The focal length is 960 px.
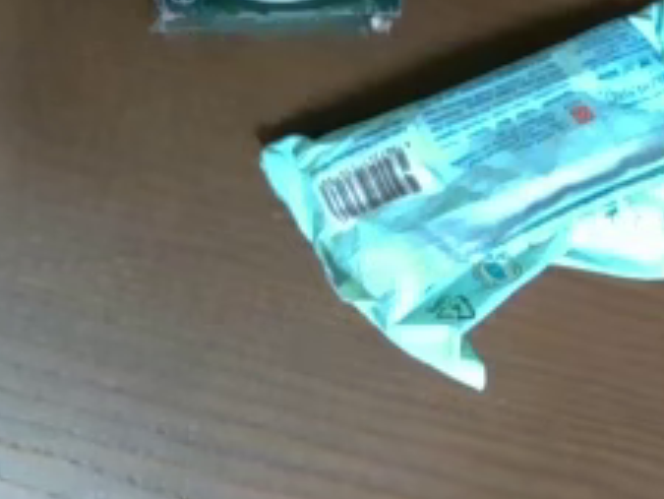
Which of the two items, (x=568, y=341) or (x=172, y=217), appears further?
(x=568, y=341)

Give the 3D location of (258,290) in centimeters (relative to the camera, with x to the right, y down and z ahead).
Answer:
(-2.1, 1.1, 26.7)

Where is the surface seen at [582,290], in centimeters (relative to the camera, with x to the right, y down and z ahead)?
(7.2, 1.2, 29.3)

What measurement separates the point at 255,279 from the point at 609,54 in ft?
0.365

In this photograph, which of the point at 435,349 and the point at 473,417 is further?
the point at 473,417

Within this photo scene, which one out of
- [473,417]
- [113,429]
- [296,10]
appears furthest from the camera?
[473,417]

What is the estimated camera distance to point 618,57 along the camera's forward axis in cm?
26.2

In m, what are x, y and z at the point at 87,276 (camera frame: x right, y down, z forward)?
(-0.066, 0.007, 0.253)

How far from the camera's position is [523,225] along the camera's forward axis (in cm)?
24.7

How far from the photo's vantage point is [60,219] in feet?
0.820

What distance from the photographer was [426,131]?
25.2 cm

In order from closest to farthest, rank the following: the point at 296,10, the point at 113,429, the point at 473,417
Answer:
the point at 296,10 → the point at 113,429 → the point at 473,417

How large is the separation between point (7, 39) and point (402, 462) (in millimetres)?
161

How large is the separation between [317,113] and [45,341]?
0.318ft

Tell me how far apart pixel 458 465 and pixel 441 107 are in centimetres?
10.4

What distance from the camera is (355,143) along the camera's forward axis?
0.821 ft

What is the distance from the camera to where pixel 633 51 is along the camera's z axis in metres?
0.264

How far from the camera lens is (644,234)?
0.256 metres

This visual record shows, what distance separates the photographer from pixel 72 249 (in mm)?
251

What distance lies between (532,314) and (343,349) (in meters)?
0.057

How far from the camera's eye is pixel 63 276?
0.251 metres

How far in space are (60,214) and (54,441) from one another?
0.062 meters
